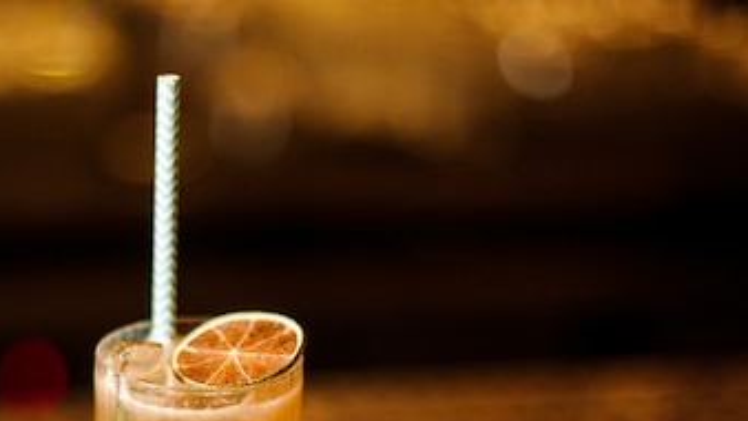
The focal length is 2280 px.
The real-world distance between the glass rim @ (189, 386) and the blue and white straw @ (164, 209) is approximately 5 cm.
The point at (164, 419) has a depth from the camera of 70 cm.
Taking depth into account, the point at (248, 364) and the point at (129, 399) are 4 cm apart.
The z-distance from the camera to the blue and white straw @ (164, 209) is 69 cm.
From the look of it, the point at (248, 364) is 70 cm from the camera.
The camera is separated from the glass rim @ (189, 386) by 70 cm.
